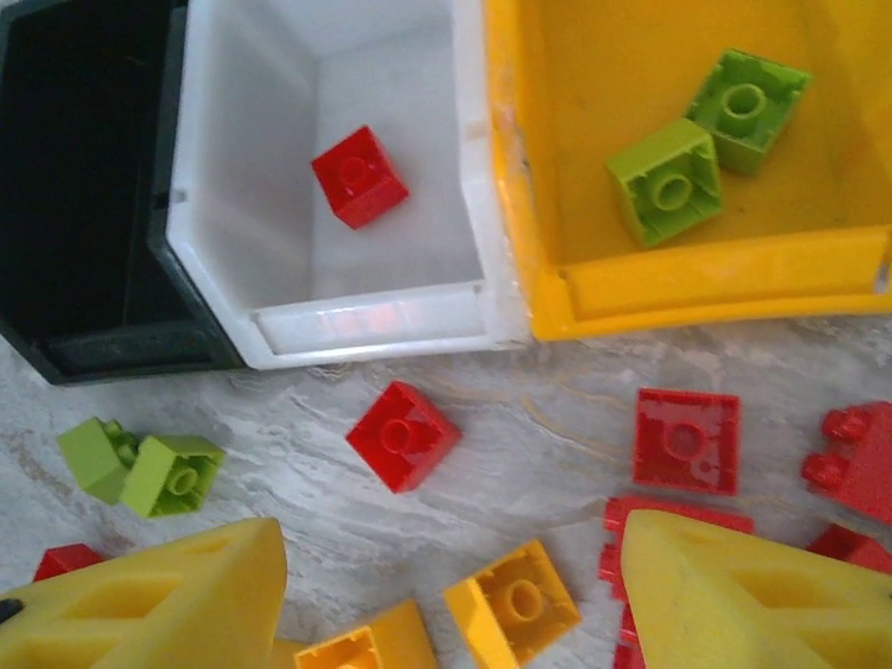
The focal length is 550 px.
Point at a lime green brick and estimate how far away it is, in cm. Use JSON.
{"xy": [172, 477], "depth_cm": 23.9}
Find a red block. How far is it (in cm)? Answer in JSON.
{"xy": [357, 177], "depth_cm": 24.1}
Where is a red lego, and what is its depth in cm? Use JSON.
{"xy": [686, 431], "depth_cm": 17.9}
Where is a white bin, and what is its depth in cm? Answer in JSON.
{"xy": [283, 75], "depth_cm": 25.0}
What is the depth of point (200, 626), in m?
0.065
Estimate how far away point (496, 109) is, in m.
0.159
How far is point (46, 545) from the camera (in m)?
0.291
